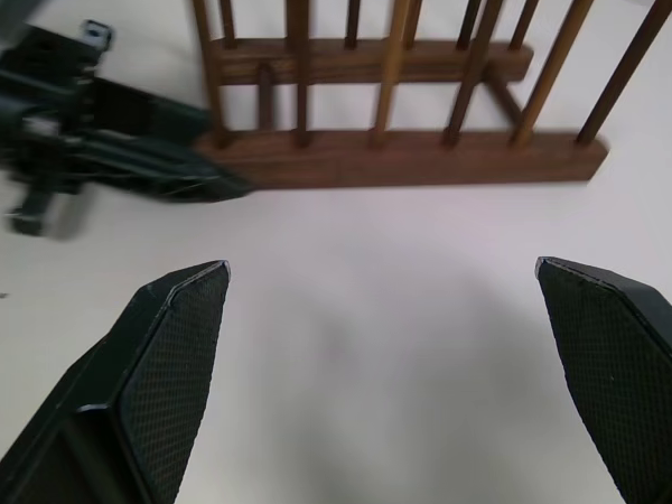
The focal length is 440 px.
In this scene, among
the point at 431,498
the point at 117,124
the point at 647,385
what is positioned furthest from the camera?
the point at 117,124

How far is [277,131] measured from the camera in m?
0.221

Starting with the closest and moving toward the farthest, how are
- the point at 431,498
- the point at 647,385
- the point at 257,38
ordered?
the point at 647,385, the point at 431,498, the point at 257,38

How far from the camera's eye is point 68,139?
0.179 metres

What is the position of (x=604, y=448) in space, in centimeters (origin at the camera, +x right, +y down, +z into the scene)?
(4.7, 3.4, 7.6)

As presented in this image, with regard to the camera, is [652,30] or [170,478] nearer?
[170,478]

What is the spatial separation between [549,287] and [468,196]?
131 mm

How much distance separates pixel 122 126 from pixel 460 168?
162 millimetres

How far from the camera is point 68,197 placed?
0.207 meters

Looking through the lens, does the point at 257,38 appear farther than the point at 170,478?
Yes

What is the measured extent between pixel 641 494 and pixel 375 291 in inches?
4.77

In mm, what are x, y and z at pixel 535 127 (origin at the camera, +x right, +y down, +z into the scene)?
(121, -76, 264)

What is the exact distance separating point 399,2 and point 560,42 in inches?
3.25

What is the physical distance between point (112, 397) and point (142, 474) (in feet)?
0.047

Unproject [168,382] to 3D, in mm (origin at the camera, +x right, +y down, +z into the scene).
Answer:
(-26, 21, 70)

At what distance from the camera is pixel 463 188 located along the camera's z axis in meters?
0.225

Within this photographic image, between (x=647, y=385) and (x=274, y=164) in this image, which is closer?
(x=647, y=385)

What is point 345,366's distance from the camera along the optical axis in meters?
0.162

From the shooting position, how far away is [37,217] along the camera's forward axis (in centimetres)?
16.9

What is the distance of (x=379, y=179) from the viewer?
221 mm

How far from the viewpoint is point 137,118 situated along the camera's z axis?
203 millimetres

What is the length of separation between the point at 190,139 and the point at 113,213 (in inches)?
1.95

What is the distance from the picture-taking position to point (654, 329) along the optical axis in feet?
0.216
